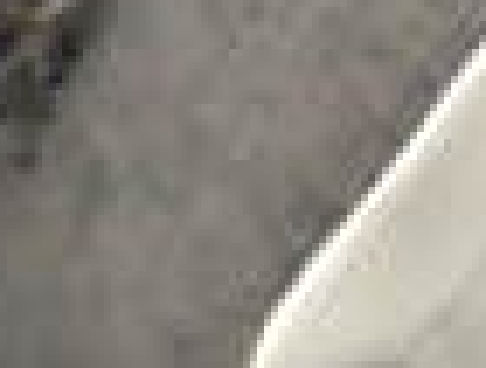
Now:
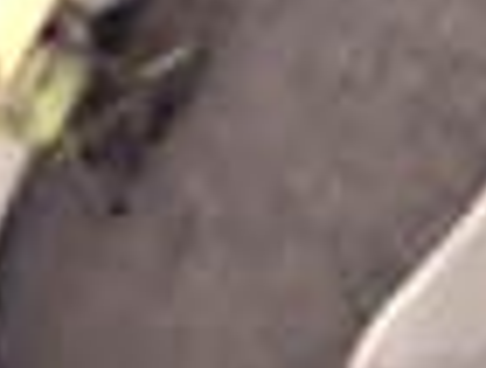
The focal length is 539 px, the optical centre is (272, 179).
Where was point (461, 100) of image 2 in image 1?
[385, 21]
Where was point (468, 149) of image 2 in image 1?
[394, 73]
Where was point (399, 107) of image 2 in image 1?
[310, 35]
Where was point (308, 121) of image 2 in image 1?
[217, 55]
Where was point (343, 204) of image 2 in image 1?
[257, 141]
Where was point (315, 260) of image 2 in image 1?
[232, 201]
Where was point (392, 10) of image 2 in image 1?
out of view
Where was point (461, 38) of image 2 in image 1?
out of view
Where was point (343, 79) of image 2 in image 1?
[251, 8]
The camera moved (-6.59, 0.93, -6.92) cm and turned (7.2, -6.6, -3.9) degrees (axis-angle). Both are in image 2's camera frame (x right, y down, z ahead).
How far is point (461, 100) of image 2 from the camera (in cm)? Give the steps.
In image 1: (385, 21)
Lens distortion: too large to triangulate
Depth by eye ≈ 120.7 cm
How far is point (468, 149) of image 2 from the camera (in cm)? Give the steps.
In image 1: (394, 73)
Lens distortion: too large to triangulate
Depth by eye ≈ 116.0 cm
